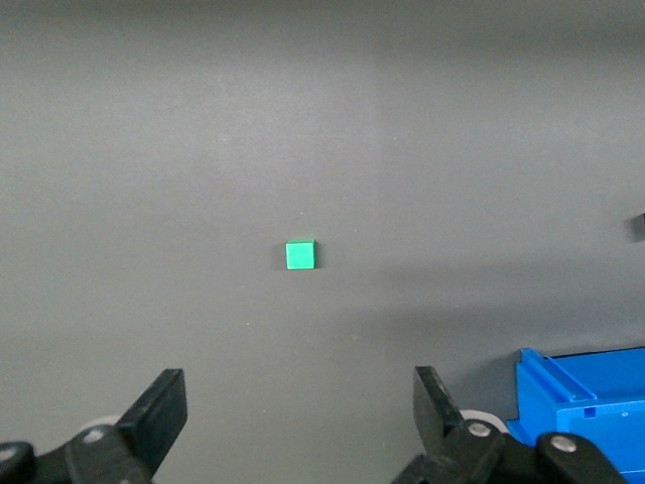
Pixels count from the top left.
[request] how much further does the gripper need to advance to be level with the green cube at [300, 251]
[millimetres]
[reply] 389
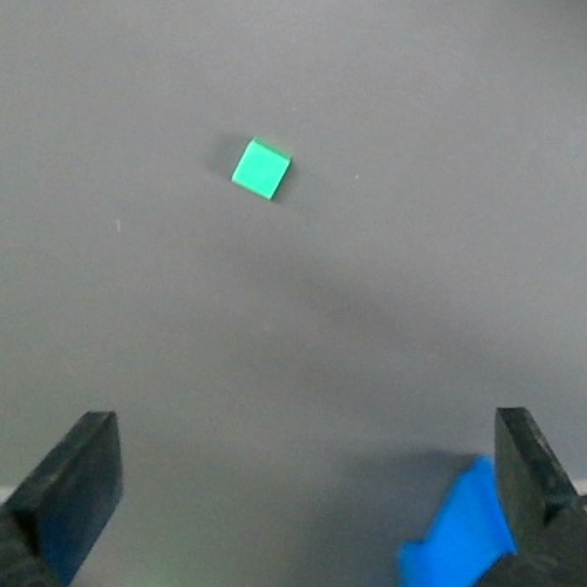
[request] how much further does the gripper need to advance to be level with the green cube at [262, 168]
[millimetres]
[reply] 395
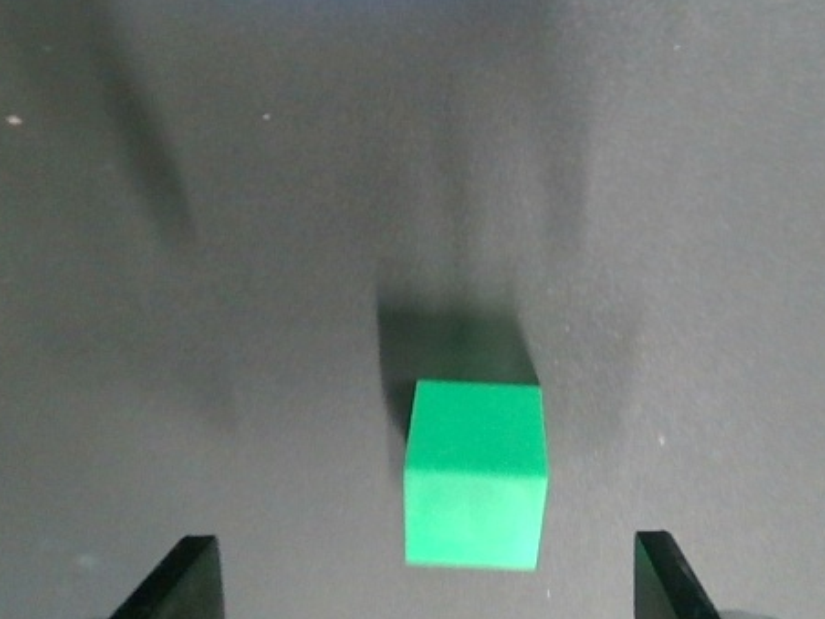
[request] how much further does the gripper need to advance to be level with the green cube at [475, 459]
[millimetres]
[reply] 14
